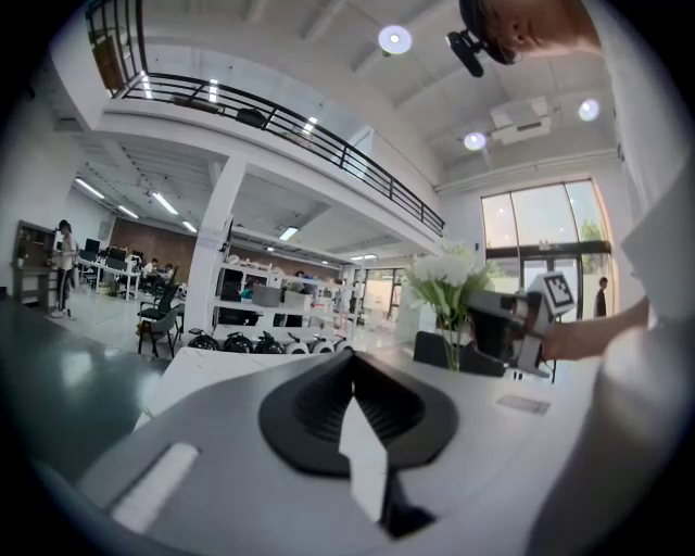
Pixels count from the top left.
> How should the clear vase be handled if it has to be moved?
Grip it gently and keep it upright.
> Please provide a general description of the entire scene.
The photo shows a bright, high-ceilinged indoor workspace with an upper level, shelving, chairs and people in the background. In the foreground is part of a dark gripper, with a vase of white flowers beyond it. On the right, a person wearing a head-mounted device extends an arm with a device at the hand that carries a black-and-white square marker.
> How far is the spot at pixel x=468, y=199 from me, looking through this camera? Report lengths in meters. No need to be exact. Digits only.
4.4
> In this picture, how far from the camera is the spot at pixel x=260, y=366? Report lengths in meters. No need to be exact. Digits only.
0.5
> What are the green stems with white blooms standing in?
A clear vase.
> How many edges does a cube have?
Twelve edges.
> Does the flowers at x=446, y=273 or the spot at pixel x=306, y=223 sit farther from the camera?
spot at pixel x=306, y=223
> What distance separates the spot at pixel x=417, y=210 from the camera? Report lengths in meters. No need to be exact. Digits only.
4.1
